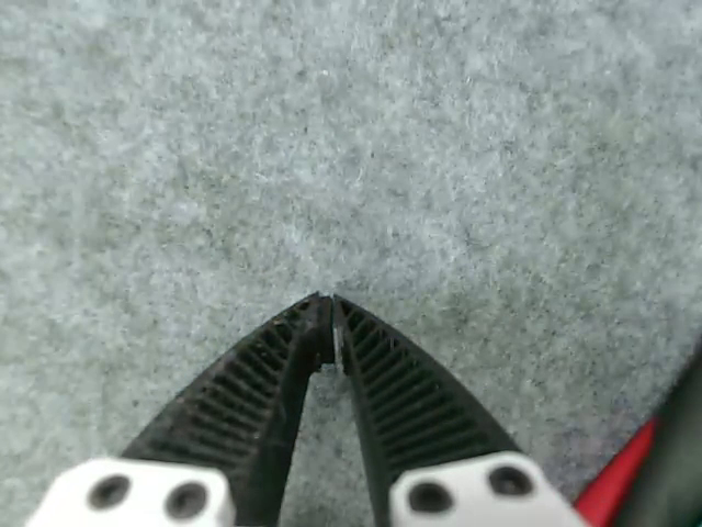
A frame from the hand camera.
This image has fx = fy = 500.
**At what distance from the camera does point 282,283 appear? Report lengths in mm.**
137 mm

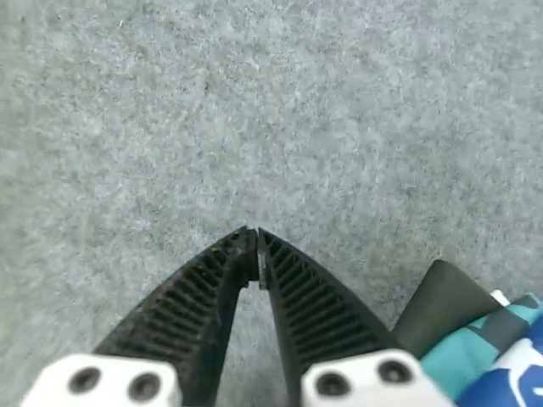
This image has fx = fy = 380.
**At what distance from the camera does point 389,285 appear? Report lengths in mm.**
222 mm

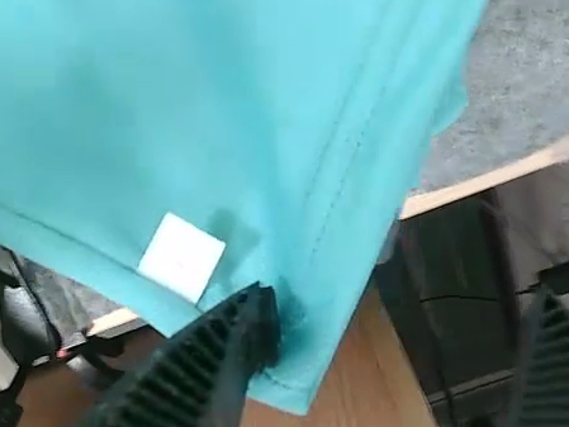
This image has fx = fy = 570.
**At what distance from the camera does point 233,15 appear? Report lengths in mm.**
180 mm

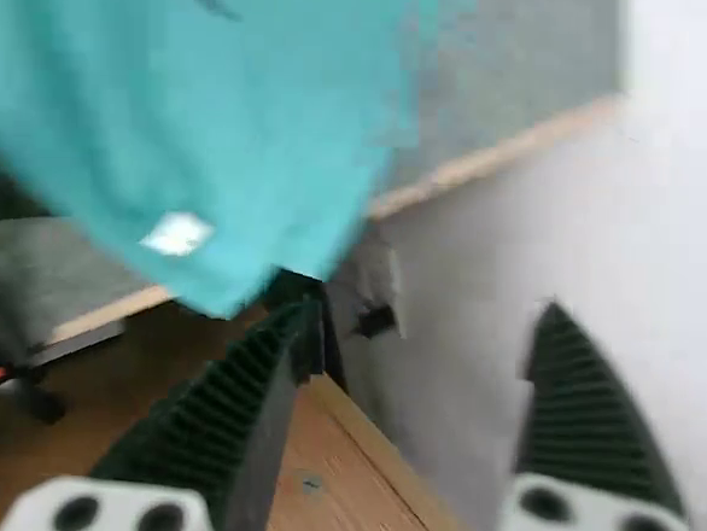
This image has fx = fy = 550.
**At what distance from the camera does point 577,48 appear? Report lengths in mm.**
359 mm

